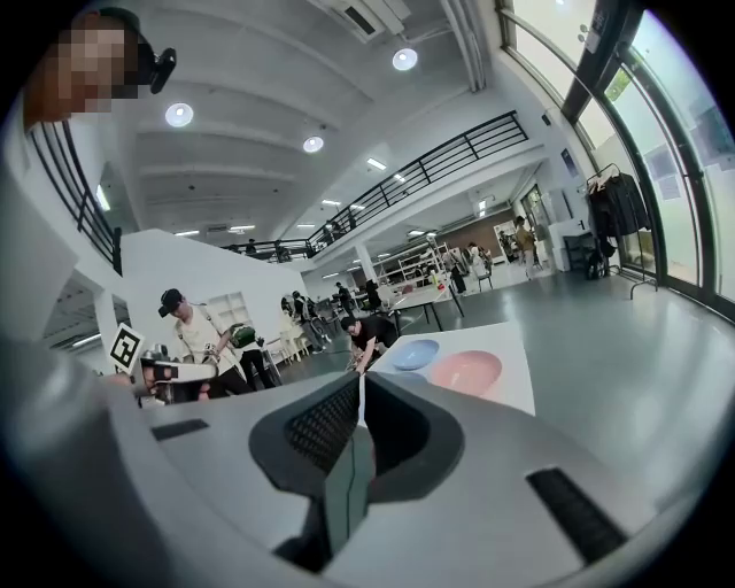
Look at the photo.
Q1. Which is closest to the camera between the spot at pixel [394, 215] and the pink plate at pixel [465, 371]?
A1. the pink plate at pixel [465, 371]

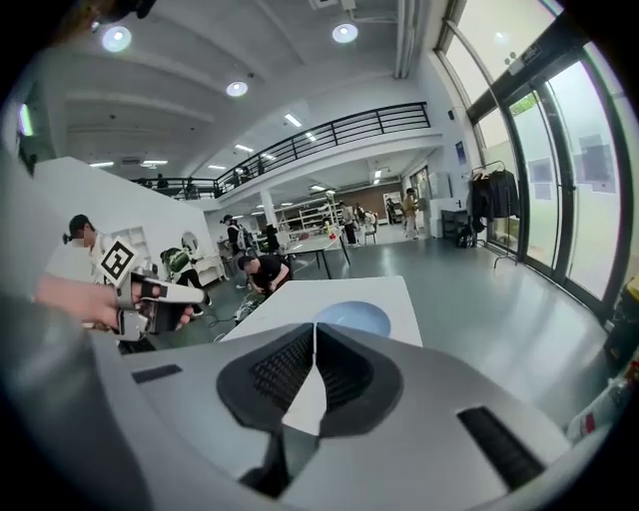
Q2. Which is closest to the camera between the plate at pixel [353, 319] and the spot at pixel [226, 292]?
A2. the plate at pixel [353, 319]

